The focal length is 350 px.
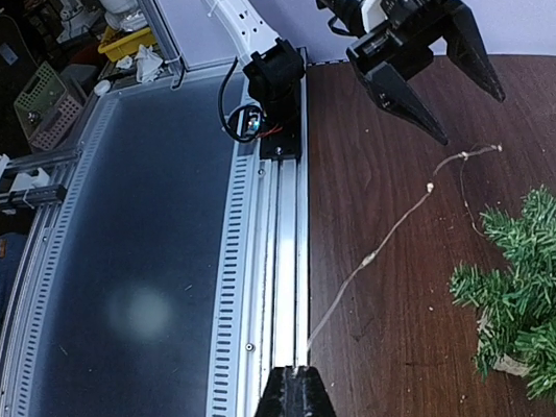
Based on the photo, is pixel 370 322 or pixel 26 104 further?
pixel 26 104

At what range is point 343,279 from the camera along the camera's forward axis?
453 mm

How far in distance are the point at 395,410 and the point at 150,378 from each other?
322mm

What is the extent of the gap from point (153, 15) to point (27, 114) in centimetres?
75.4

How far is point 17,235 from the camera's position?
72.4cm

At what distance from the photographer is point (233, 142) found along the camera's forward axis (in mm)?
622

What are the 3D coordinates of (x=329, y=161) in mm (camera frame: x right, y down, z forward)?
(81, -76, 558)

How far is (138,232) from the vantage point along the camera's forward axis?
0.562 metres

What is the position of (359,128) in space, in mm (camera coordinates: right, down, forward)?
(138, -135, 580)

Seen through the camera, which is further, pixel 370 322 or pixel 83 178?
pixel 83 178

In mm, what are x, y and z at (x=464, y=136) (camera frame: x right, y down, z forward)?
(312, -119, 527)

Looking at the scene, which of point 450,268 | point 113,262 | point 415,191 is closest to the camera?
point 450,268

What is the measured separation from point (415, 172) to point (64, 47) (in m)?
1.303

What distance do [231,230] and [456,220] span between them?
33.0 centimetres

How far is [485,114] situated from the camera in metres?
0.541

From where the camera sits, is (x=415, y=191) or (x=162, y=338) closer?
(x=162, y=338)

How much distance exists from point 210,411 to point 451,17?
0.491 metres

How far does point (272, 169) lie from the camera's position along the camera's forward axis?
1.870ft

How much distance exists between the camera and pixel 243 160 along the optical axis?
0.594 m

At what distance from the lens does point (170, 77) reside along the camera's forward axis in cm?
77.6

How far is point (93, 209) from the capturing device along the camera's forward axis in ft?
2.014

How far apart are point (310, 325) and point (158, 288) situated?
0.232m

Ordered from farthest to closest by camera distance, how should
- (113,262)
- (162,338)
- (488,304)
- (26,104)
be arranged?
1. (26,104)
2. (113,262)
3. (162,338)
4. (488,304)
